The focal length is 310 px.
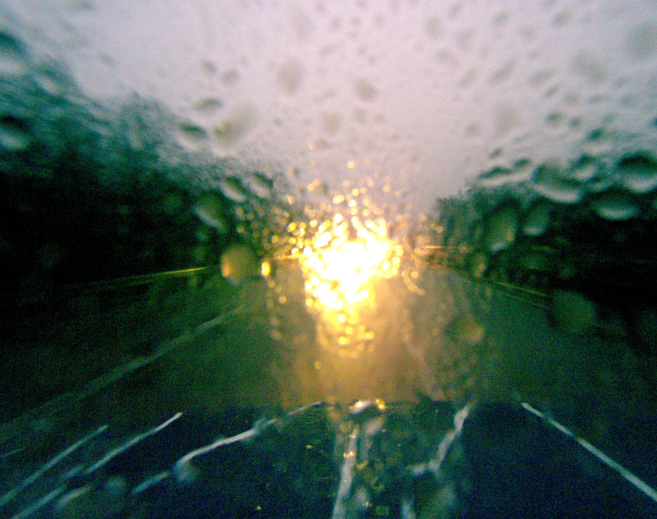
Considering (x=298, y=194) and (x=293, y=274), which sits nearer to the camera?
(x=293, y=274)

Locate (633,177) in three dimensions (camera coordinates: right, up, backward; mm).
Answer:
(46317, 12464, -41625)

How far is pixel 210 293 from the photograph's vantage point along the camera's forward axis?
12.7m

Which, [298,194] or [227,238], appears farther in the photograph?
[298,194]

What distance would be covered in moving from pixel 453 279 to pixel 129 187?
38.5 metres

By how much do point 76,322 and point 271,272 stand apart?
13334 millimetres

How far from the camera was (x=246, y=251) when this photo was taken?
34.9 meters

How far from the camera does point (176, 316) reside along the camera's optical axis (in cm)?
857

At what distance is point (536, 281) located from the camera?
10.7 m

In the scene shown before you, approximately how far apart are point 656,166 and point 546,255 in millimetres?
48057

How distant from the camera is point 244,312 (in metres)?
8.74

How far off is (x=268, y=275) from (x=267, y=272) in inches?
93.5

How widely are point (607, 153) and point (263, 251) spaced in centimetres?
5106

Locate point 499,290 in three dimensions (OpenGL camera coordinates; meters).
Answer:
(6.08, -1.10, -10.49)

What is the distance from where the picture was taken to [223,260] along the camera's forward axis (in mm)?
26812

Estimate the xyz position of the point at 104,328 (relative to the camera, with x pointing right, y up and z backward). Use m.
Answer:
(-4.89, -1.51, -7.67)

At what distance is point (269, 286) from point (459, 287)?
25.9 feet

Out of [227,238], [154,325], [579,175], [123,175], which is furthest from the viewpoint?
[579,175]

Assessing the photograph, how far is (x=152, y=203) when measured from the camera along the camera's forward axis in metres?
35.5

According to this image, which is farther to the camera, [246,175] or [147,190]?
[246,175]

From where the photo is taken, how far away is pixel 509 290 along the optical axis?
10.2 m

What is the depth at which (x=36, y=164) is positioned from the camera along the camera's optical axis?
2699cm

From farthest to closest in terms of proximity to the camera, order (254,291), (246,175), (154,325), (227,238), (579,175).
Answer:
(246,175)
(579,175)
(227,238)
(254,291)
(154,325)
